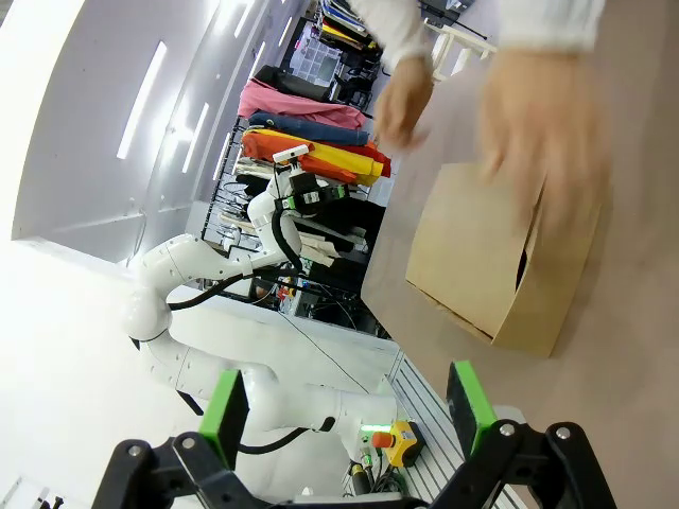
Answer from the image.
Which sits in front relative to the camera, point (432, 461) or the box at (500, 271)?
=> box at (500, 271)
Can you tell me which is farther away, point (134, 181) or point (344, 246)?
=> point (134, 181)
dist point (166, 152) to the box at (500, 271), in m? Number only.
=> 4.5
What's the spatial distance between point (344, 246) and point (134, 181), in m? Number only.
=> 2.6
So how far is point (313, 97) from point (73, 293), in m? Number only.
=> 1.7
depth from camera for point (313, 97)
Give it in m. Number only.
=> 2.0
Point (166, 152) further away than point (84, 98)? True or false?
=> True.
